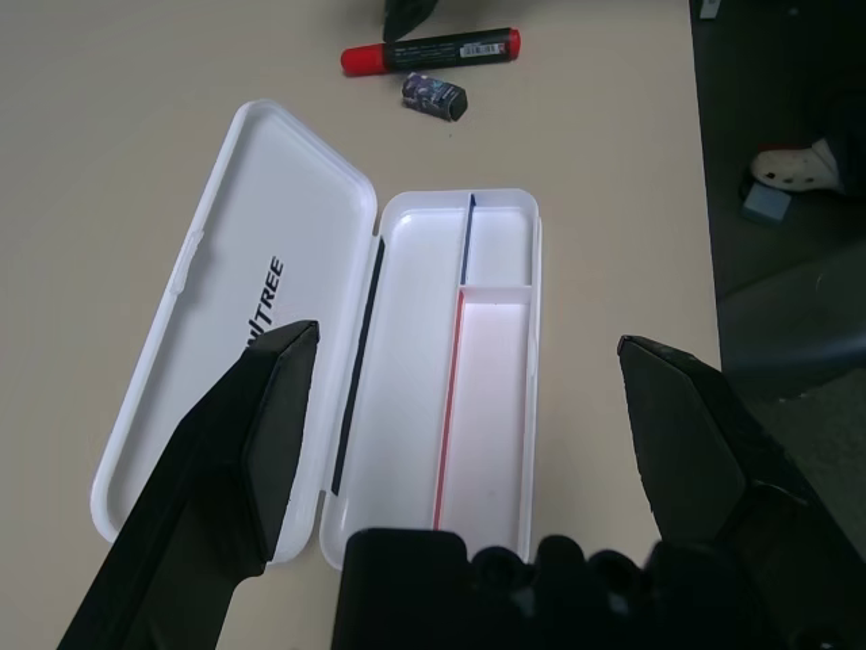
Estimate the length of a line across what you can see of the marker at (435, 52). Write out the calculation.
Physical size ~ 12.3 cm
Opposite edges: (341, 63), (520, 43)
Size in the image = sqrt((520 - 341)**2 + (63 - 43)**2) = 180 px
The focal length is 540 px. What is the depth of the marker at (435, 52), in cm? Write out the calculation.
Distance = focal length * physical size / size in the image = 540 * 12.3 / 180 = 36.9 cm
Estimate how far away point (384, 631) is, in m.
0.06
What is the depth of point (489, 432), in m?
0.24
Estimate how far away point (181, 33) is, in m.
0.45
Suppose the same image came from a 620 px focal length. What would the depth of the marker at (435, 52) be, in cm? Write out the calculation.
Distance = focal length * physical size / size in the image = 620 * 12.3 / 180 = 42.4 cm
